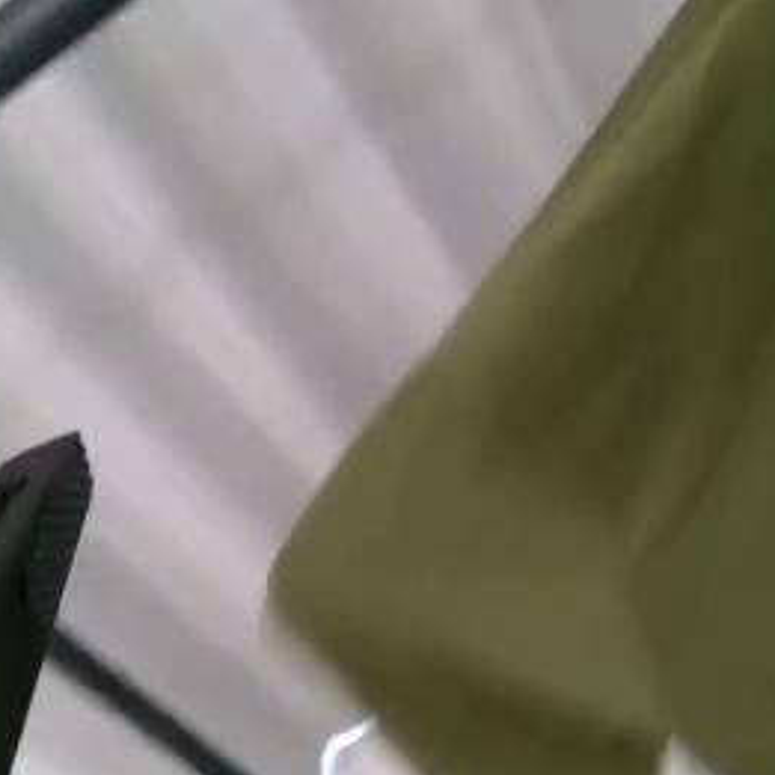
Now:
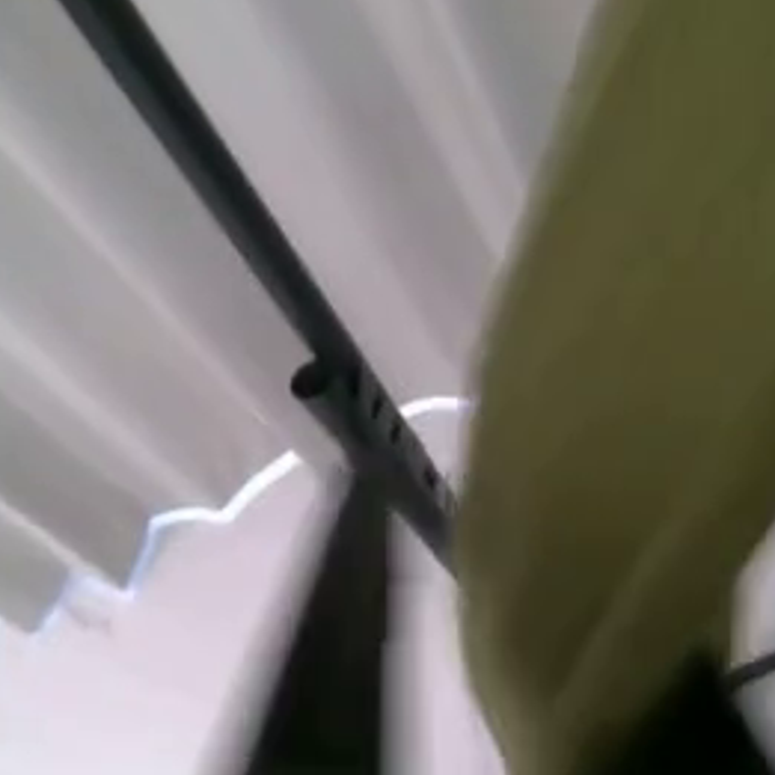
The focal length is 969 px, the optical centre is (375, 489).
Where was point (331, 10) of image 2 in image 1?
[216, 425]
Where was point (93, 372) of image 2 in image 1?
[53, 754]
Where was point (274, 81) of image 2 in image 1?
[178, 486]
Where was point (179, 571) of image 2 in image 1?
out of view
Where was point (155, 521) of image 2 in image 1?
out of view
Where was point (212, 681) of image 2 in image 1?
out of view
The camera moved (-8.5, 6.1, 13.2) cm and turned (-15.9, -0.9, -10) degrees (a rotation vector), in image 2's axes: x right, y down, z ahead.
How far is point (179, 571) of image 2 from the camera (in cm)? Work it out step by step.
In image 1: out of view, so can't triangulate
Depth by eye ≈ 147.7 cm
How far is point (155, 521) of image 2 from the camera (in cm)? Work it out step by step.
In image 1: out of view, so can't triangulate
Depth by eye ≈ 152.2 cm
